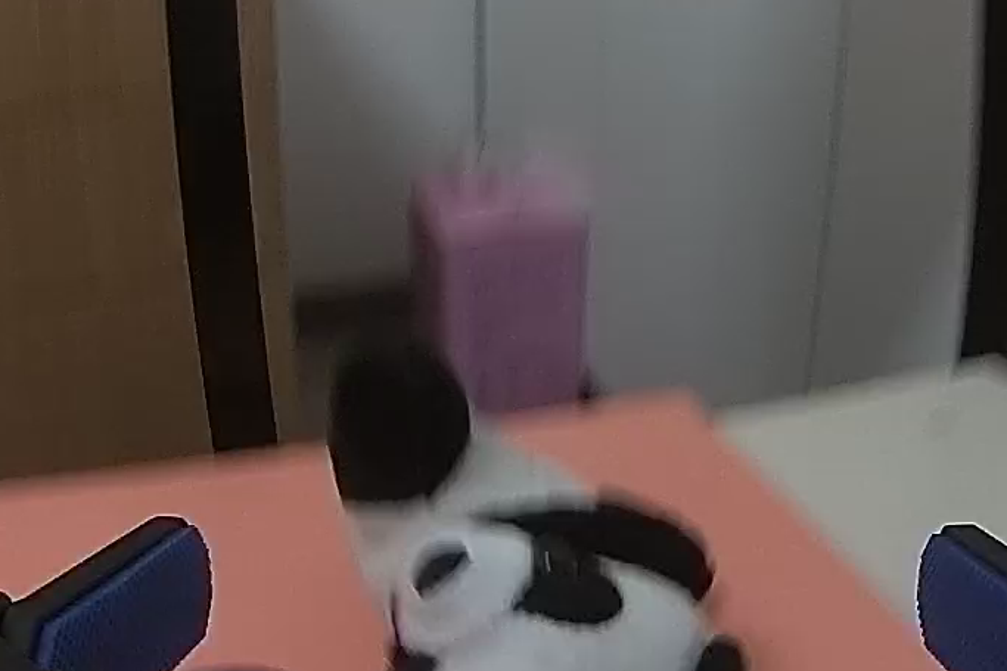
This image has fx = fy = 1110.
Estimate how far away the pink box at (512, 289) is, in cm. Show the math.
Physical span: about 16.5 cm
Endpoints: (415, 289), (584, 289)
Apparent span = 584 - 415 = 169 px
Depth = focal length * physical span / apparent span = 1110 * 16.5 / 169 = 108.4 cm
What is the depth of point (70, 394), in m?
0.807
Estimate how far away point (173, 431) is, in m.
0.853
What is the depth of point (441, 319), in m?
1.050
